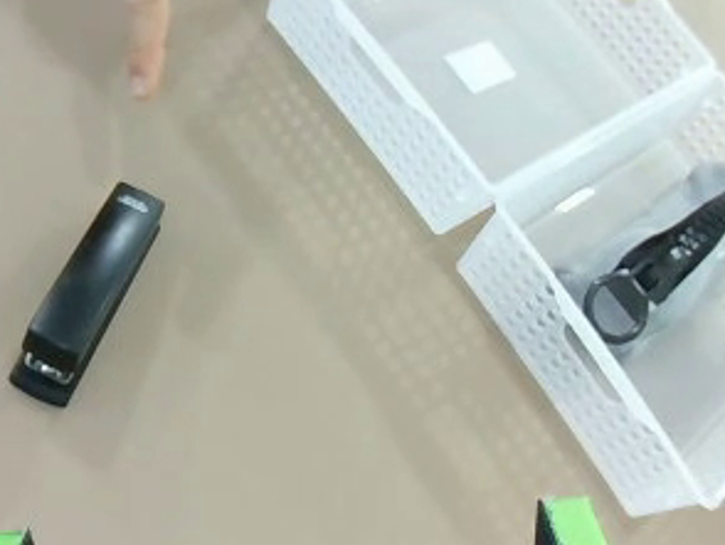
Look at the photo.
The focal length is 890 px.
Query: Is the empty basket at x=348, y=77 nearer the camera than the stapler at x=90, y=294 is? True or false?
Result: false
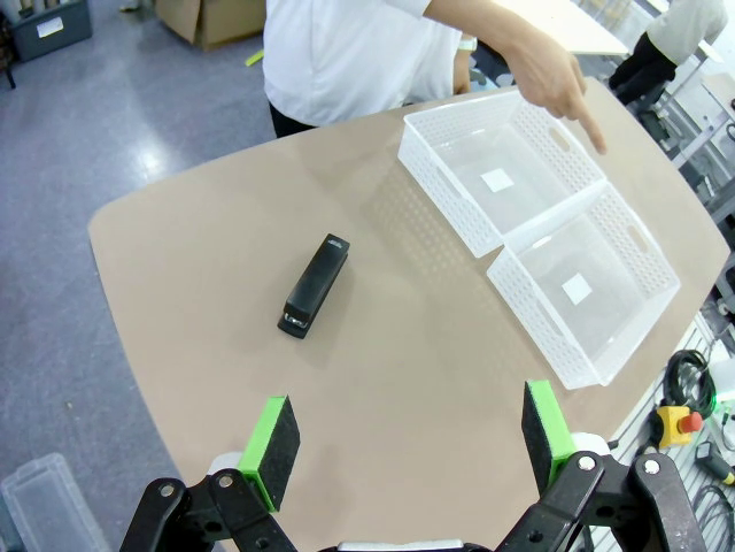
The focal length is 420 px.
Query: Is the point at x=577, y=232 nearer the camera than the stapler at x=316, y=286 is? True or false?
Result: false
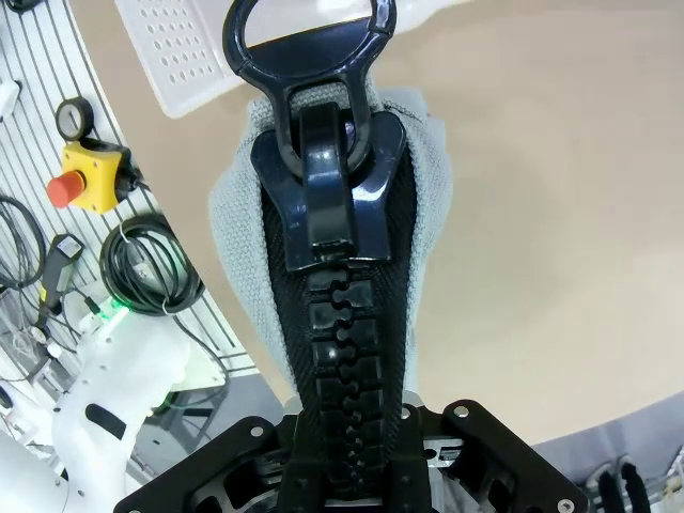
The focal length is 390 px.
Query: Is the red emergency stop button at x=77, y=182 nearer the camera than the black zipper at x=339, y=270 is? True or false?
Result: false
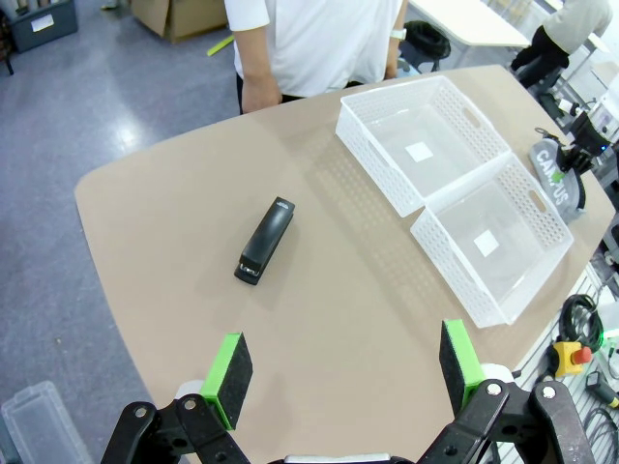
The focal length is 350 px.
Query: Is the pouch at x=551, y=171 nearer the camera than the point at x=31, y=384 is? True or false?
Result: true
